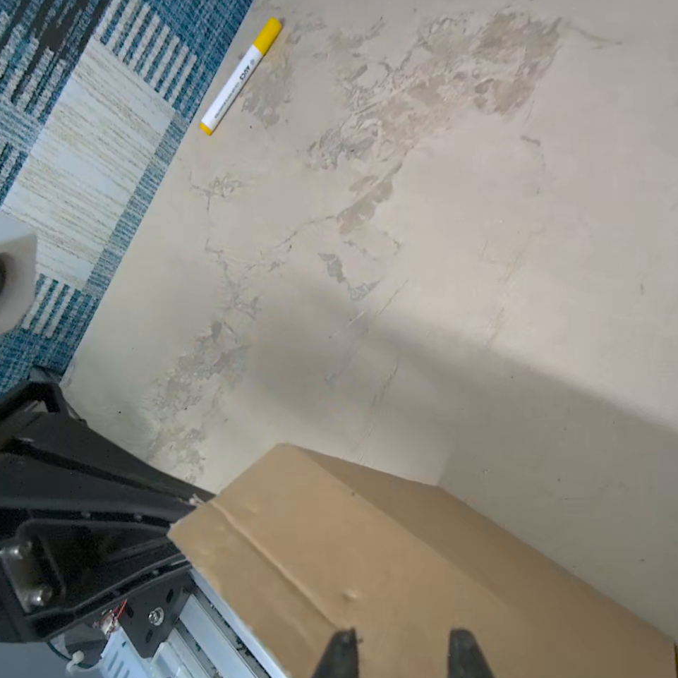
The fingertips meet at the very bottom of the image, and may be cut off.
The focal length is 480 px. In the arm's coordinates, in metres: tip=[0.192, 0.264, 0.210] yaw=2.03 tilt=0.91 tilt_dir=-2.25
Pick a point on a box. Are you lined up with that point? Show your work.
Box: at (327, 547)
Going straight down, the gripper lands at: (571, 604)
Error right in the image ≈ -0.043 m
Error up in the image ≈ 0.024 m
Image right, in the arm's axes = (cos(yaw), sin(yaw)) = (cos(2.03), sin(2.03)) = (-0.443, 0.896)
Image up, in the arm's axes = (-sin(yaw), cos(yaw)) = (-0.896, -0.443)
Move = error right × image right + error up × image up = -0.043 × (-0.443, 0.896) + 0.024 × (-0.896, -0.443) = (-0.002, -0.049) m
Goal = tip + move = (0.192, 0.264) + (-0.002, -0.049) = (0.190, 0.215) m
Distance to move = √((-0.002)² + (-0.049)²) = 0.049 m
Lined up (within 0.02 m)? 0.049 ≥ 0.02, so no
